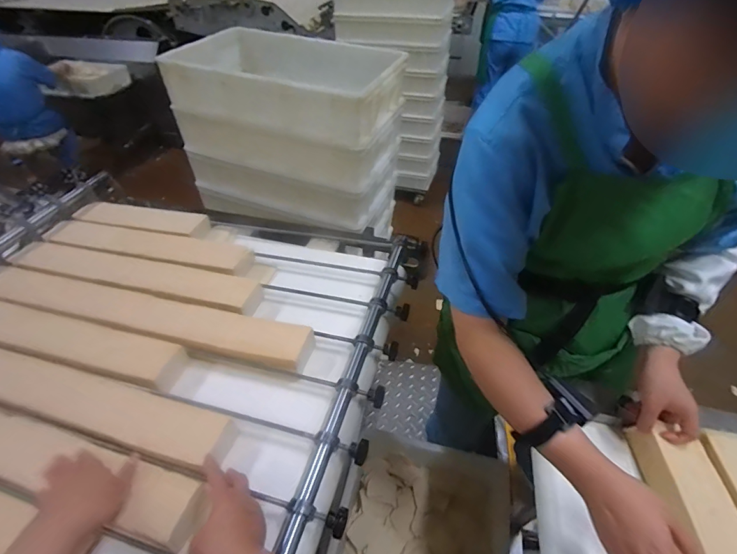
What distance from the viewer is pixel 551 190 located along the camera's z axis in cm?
49.0

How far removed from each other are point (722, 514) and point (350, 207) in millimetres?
1042

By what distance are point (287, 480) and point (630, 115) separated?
0.642m

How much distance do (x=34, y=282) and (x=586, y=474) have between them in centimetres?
107.1

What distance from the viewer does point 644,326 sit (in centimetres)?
63.7

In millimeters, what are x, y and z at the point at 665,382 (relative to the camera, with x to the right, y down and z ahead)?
(454, 161, 601)

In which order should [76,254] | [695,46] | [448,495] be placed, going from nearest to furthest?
1. [695,46]
2. [76,254]
3. [448,495]

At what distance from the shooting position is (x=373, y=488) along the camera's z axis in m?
1.042

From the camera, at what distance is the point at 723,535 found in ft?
1.745

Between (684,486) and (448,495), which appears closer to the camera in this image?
(684,486)

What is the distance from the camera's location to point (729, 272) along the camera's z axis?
61.9 centimetres

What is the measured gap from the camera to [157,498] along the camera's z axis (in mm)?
519

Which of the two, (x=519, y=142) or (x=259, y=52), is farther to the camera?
(x=259, y=52)

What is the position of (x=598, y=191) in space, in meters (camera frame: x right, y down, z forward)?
(0.286, -0.106, 0.491)

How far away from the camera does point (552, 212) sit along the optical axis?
510mm

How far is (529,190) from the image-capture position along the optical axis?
0.485 m

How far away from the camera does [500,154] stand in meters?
0.474

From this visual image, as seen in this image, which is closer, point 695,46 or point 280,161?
point 695,46

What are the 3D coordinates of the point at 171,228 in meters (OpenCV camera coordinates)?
(-0.475, -0.116, 0.952)

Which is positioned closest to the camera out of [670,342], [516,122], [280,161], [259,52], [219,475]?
[516,122]

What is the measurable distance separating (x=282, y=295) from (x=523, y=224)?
0.525 m

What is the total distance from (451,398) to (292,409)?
569mm

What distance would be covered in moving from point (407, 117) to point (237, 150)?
144.4 cm
